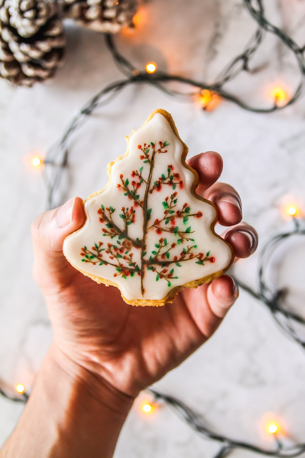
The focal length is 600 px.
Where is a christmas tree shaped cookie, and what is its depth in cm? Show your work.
Position in the image: (149, 222)
Edge pixels: (144, 304), (159, 109)
Size in the image = √((159 − 144)² + (304 − 109)²) = 196 px
Real size ≈ 8.4 cm
Depth = focal length × real size / size in the image = 600 × 8.4 / 196 = 25.7 cm
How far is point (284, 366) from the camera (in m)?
0.35
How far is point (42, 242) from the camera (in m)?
0.27
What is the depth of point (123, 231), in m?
0.26
